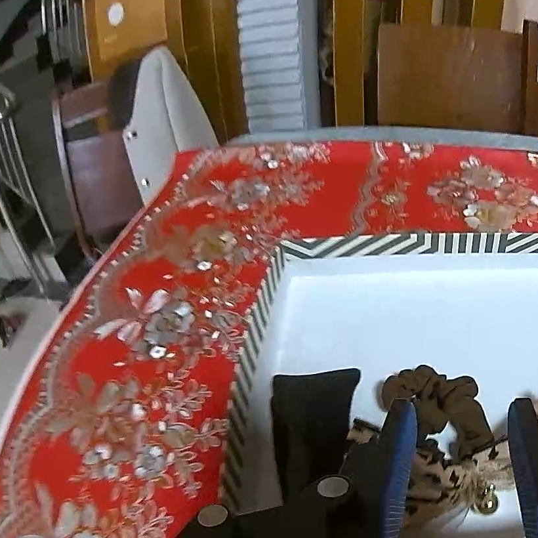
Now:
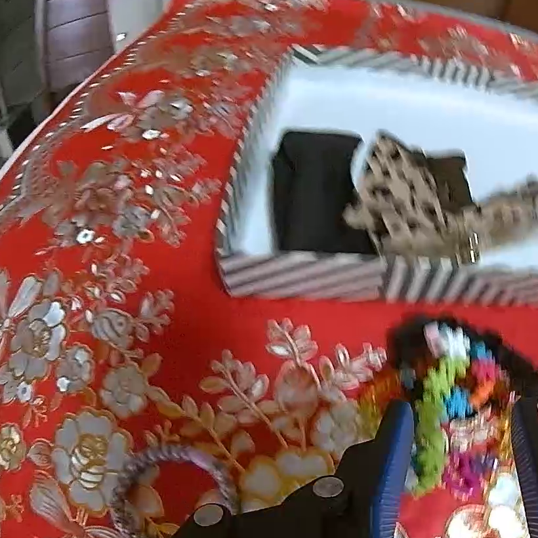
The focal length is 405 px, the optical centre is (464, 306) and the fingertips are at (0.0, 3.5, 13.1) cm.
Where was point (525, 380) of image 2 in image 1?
out of view
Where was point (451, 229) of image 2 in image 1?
[462, 483]
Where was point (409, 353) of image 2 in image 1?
out of view
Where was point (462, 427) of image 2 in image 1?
out of view
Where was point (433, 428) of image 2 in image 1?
out of view
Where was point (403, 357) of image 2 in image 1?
out of view
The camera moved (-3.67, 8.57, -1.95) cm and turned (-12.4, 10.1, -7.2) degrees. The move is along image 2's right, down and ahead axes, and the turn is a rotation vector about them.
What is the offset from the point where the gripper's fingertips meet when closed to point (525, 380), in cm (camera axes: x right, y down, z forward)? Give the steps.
Same point in image 1: out of view, so can't triangulate
Depth by eye ~ 19.9 cm
Right of the camera = (x - centre x) * depth / focal length = (525 - 464) * 19.9 / 405 = 3.0 cm
Down from the camera = (y - centre y) * depth / focal length = (380 - 306) * 19.9 / 405 = 3.6 cm
Offset = (right, down, depth) - fingertips = (3.0, 3.6, 19.9) - (0.0, 3.5, 13.1) = (3.0, 0.1, 6.8) cm
Between the fingers? no
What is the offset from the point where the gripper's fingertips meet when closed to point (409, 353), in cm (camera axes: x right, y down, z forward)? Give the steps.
Same point in image 1: out of view, so can't triangulate
Depth by eye ~ 18.4 cm
Right of the camera = (x - centre x) * depth / focal length = (409 - 464) * 18.4 / 405 = -2.5 cm
Down from the camera = (y - centre y) * depth / focal length = (353 - 306) * 18.4 / 405 = 2.1 cm
Offset = (right, down, depth) - fingertips = (-2.5, 2.1, 18.4) - (0.0, 3.5, 13.1) = (-2.5, -1.4, 5.3) cm
Between the fingers? no
